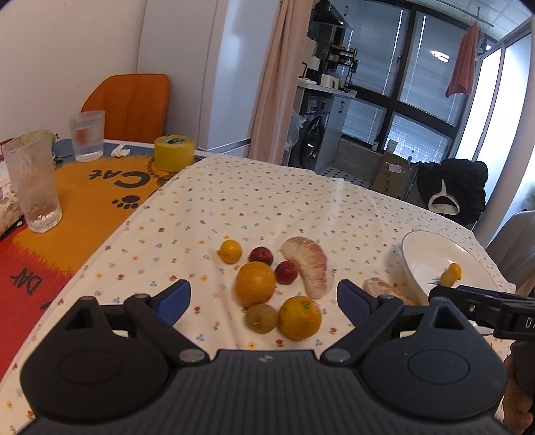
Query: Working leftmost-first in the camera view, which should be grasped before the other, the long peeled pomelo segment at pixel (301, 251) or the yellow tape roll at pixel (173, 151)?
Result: the yellow tape roll
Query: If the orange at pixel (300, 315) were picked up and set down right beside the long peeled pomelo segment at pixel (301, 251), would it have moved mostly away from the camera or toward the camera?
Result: away from the camera
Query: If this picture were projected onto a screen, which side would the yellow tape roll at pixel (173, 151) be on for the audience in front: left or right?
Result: left
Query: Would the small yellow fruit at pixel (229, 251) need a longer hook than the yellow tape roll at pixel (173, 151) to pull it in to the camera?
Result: no
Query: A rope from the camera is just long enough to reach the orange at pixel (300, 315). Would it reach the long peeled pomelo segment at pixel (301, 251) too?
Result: no
